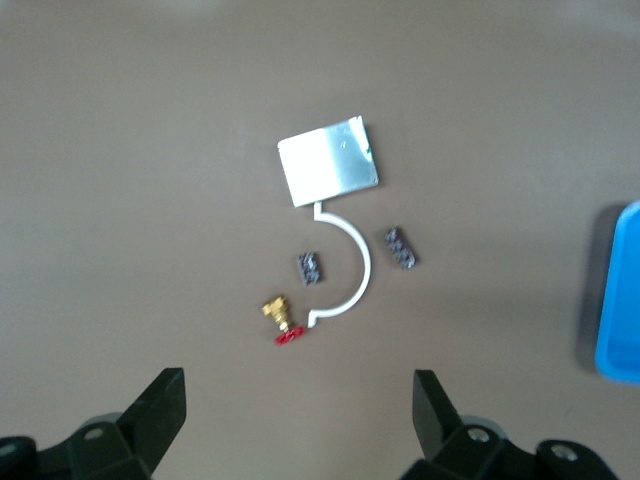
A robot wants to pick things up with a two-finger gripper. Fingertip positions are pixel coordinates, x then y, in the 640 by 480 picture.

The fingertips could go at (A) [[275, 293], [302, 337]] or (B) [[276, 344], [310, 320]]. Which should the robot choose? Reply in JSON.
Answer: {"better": "A", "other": "blocked"}

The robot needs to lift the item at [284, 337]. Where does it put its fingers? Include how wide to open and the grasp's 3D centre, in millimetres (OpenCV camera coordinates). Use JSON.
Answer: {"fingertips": [[273, 322], [294, 313]], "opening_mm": 40, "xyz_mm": [-64, 121, 639]}

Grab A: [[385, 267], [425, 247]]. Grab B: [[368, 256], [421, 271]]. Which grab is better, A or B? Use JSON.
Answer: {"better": "A", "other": "slips"}

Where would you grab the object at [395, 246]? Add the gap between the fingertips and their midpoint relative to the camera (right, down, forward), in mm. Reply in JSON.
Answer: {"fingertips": [[387, 254], [411, 240]], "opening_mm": 44, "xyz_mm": [119, 5, 604]}

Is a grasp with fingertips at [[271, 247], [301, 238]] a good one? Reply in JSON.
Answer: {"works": false, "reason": "misses"}

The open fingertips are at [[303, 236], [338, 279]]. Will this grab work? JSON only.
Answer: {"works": false, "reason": "slips"}

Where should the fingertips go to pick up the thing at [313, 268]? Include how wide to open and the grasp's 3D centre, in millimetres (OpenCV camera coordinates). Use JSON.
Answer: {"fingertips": [[296, 271], [324, 263]], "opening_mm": 47, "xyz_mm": [-21, 37, 627]}

